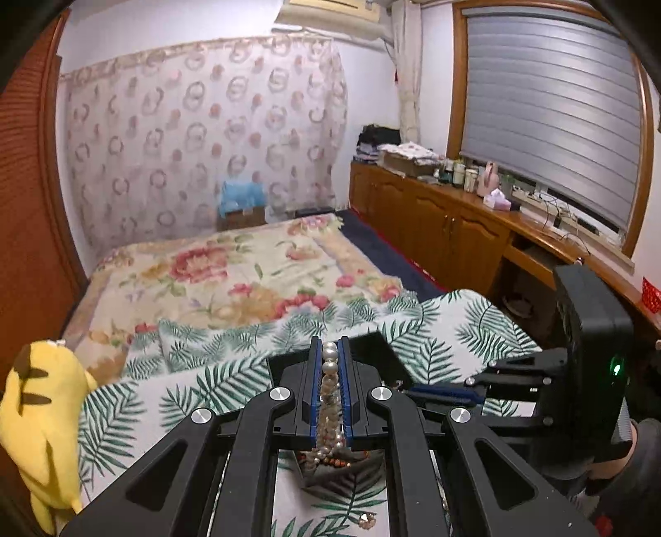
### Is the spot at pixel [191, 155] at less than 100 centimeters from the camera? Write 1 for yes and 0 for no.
0

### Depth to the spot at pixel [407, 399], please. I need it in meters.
0.074

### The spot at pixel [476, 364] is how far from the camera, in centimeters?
30.1

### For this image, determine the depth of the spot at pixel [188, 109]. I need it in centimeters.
129.3

